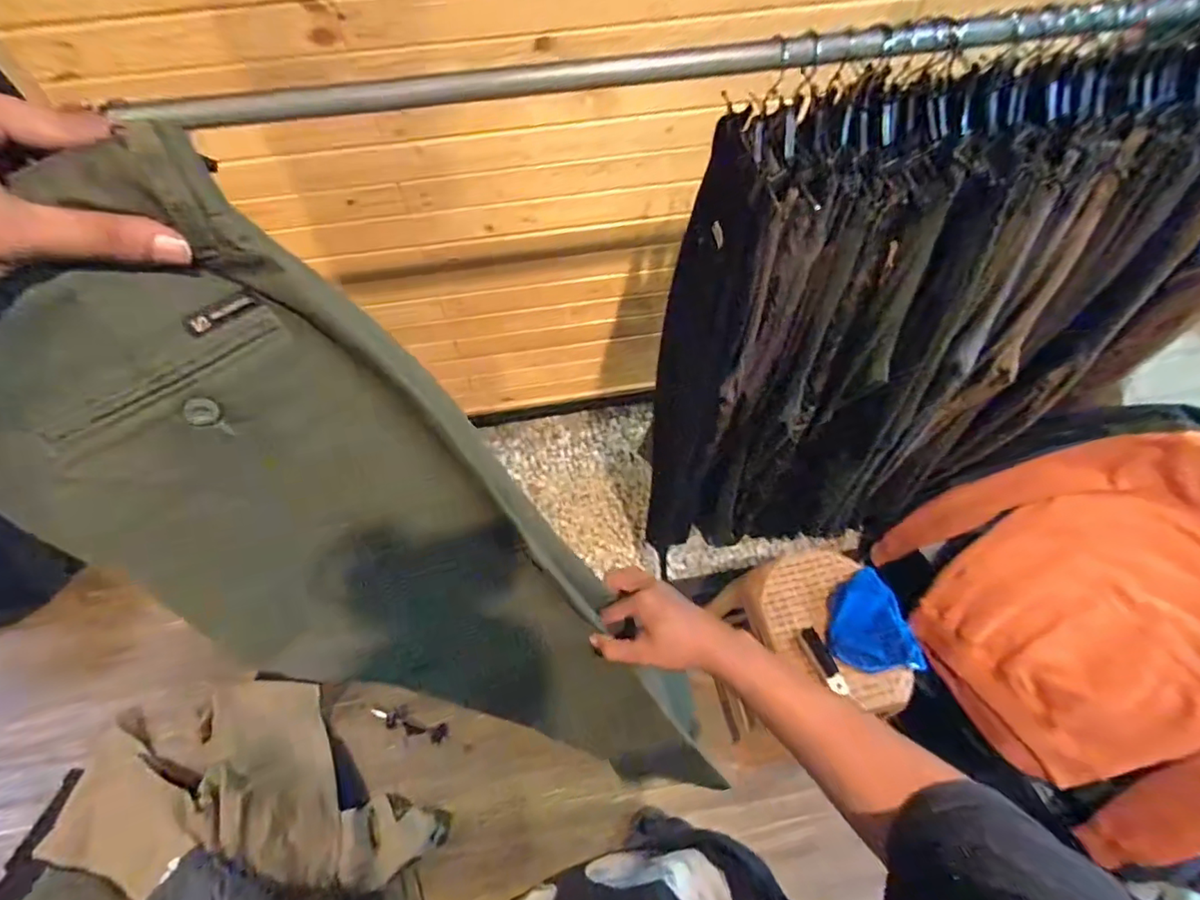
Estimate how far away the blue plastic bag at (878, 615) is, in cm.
104.7
